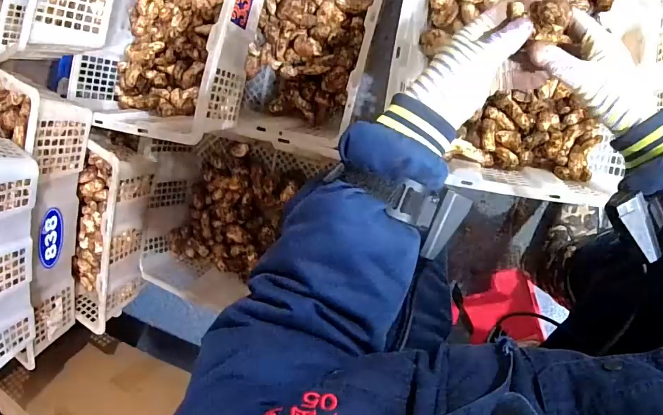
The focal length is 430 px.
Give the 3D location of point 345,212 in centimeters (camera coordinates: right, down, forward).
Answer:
(1.1, 0.4, 33.5)

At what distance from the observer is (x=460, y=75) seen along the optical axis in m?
0.338

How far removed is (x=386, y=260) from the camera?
339 mm

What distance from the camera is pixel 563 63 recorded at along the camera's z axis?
1.057 ft

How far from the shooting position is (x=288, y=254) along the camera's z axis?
0.341 meters

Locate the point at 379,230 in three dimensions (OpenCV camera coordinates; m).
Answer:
(0.038, 0.018, 0.340)

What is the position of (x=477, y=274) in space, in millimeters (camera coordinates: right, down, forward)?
(300, 144, 860)

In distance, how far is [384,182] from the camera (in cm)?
34.7

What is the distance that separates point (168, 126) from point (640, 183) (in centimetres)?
63.8

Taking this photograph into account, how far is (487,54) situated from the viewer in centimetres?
33.2

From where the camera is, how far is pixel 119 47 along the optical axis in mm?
787

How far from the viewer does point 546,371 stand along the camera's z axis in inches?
10.16

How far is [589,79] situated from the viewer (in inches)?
12.31

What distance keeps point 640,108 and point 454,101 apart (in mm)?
170
